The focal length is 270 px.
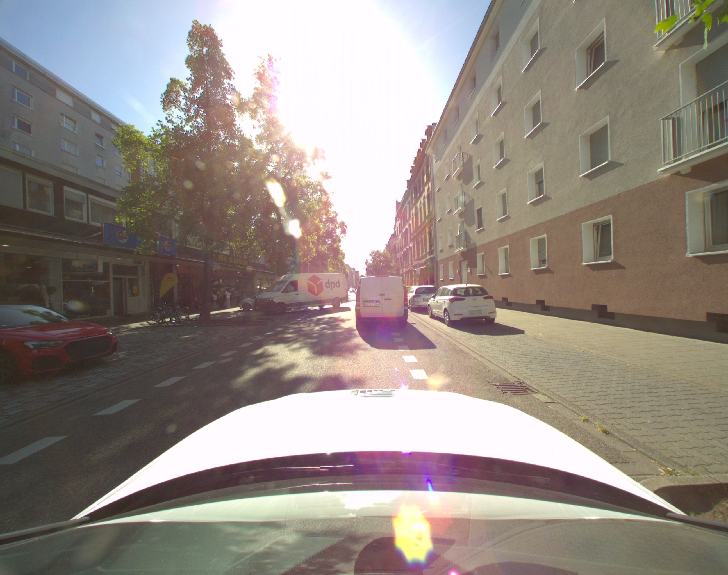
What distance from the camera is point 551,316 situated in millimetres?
10420

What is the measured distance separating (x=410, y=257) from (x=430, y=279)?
14007 millimetres

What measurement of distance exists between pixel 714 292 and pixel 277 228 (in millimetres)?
19287

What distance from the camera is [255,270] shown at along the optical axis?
113 feet

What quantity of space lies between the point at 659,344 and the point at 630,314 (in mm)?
2263

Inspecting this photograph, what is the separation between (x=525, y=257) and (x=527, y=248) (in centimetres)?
39

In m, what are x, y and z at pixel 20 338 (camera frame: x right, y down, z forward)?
(-6.34, 0.95, 4.95)

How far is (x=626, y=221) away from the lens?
740 cm

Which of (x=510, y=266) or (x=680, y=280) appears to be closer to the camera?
(x=680, y=280)

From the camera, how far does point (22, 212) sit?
11181 mm

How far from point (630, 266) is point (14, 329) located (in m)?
14.0

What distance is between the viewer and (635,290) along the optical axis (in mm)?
7226

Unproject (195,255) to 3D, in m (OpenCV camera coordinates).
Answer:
(-14.29, -2.45, 22.44)

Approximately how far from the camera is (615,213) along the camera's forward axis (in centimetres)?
769

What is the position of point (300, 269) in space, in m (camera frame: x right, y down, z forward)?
(-8.83, -2.16, 35.34)

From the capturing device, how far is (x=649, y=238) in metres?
6.82

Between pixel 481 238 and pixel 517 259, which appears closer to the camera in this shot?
pixel 517 259

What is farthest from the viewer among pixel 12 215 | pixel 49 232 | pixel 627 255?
pixel 49 232

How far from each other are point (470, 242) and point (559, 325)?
35.2ft

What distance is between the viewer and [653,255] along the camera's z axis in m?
6.73

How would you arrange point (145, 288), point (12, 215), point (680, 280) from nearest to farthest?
point (680, 280), point (12, 215), point (145, 288)

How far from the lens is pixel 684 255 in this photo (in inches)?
239

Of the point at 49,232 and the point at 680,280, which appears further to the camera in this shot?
the point at 49,232
